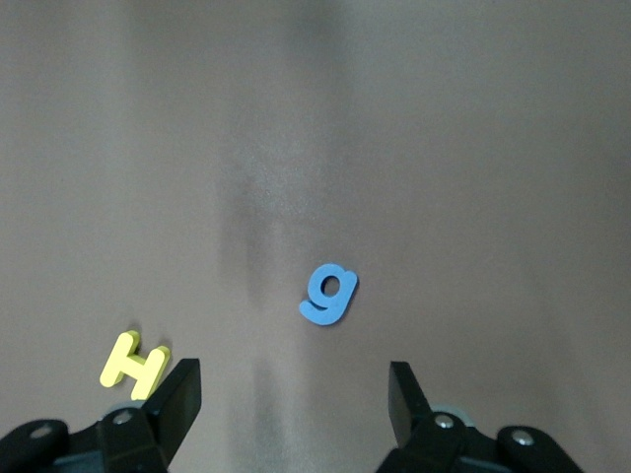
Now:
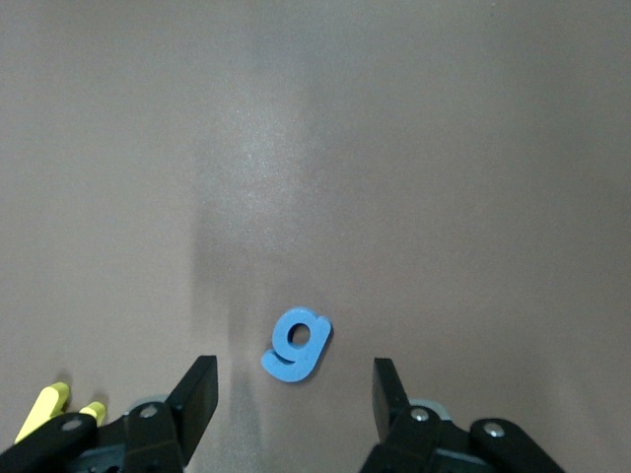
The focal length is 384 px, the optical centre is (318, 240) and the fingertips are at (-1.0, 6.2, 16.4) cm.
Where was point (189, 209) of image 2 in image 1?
[234, 183]
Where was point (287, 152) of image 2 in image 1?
[315, 131]
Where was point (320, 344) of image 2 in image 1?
[348, 293]
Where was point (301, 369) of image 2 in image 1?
[332, 314]
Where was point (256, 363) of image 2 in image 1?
[294, 310]
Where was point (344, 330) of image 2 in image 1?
[368, 282]
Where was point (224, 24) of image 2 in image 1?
[257, 21]
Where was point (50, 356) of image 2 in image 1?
[121, 309]
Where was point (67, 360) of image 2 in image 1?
[136, 312]
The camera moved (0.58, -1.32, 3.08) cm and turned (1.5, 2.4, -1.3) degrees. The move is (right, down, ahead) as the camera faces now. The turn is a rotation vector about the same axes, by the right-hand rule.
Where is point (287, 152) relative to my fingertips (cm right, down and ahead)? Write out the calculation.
Match in image 1: (315, 131)
Lens distortion: small
Without the rotation = (315, 131) rotated by (-1.5, -2.4, 1.3) degrees = (301, 141)
Parallax in x = 301 - 287 = 14 px
Pixels from centre = 301 - 318 = -17 px
Depth = (focal length · move right - pixels from centre · move ahead) / parallax = (384 · 0.58 - (-17) · 3.08) / 14 = (222.72 - (-52.36)) / 14 = 275.08 / 14 = 19.6 cm
Right of the camera = (x - centre x) · depth / focal length = (287 - 318) · 19.6 / 384 = -1.6 cm
Down from the camera = (y - centre y) · depth / focal length = (152 - 240) · 19.6 / 384 = -4.5 cm
Offset = (right, down, depth) - fingertips = (-1.6, -4.5, 19.6) - (-1.0, 6.2, 16.4) = (-0.6, -10.7, 3.2) cm
Between the fingers? no
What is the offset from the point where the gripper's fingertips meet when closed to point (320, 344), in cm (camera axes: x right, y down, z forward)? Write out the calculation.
Match in image 1: (348, 293)
Lens distortion: small
Without the rotation = (348, 293) rotated by (-1.5, -2.4, 1.3) degrees = (331, 304)
Parallax in y = 304 - 344 = -40 px
Pixels from centre = 304 - 240 = 64 px
Depth = (focal length · move down - pixels from centre · move ahead) / parallax = (384 · (-1.32) - 64 · 3.08) / (-40) = (-506.88 - 197.12) / (-40) = -704 / (-40) = 17.6 cm
Right of the camera = (x - centre x) · depth / focal length = (320 - 318) · 17.6 / 384 = 0.1 cm
Down from the camera = (y - centre y) · depth / focal length = (344 - 240) · 17.6 / 384 = 4.8 cm
Offset = (right, down, depth) - fingertips = (0.1, 4.8, 17.6) - (-1.0, 6.2, 16.4) = (1.1, -1.4, 1.2) cm
Between the fingers? maybe
